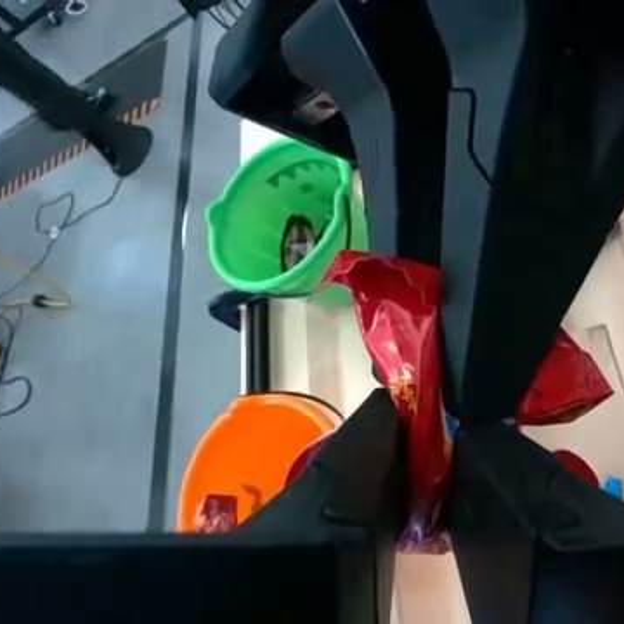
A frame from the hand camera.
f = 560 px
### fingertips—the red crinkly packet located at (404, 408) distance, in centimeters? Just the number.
1.7

